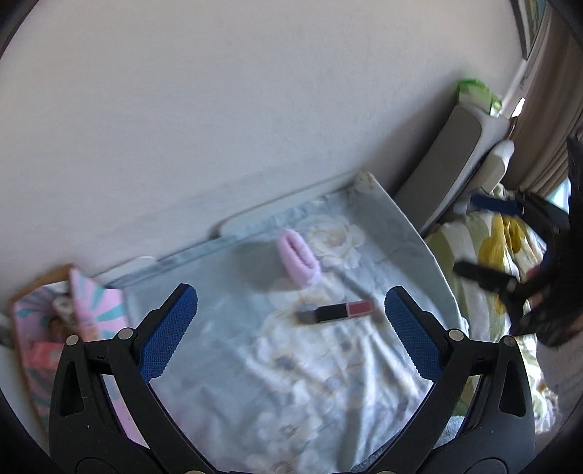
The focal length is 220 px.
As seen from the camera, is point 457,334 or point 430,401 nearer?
point 430,401

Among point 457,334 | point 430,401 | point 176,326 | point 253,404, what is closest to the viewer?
point 430,401

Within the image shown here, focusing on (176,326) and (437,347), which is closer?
(437,347)

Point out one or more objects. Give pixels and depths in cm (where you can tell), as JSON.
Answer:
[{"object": "wall", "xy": [219, 109]}, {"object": "pink rolled cloth", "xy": [297, 260]}, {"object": "tabletop", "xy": [255, 267]}, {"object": "yellow-patterned blanket", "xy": [492, 248]}, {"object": "flowered cloth", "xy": [291, 383], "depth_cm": 23.9}, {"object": "lipstick", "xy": [337, 310]}]

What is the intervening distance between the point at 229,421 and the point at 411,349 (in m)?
0.25

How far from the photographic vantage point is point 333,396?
9.04 inches

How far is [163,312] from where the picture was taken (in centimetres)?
7.7

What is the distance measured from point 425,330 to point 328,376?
0.23 metres

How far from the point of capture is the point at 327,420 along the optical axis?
0.21m

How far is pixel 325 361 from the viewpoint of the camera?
25.7 cm

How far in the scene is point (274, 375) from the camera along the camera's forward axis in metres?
0.24

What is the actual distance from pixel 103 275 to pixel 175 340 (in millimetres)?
261

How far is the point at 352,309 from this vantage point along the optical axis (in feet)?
0.97

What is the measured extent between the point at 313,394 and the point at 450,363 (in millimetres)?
243

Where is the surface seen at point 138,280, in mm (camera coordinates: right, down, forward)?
(-216, 61, 263)

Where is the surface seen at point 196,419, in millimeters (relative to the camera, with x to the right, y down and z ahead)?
(-117, 226, 192)

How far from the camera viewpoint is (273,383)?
0.24 m

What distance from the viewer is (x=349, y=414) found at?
217mm
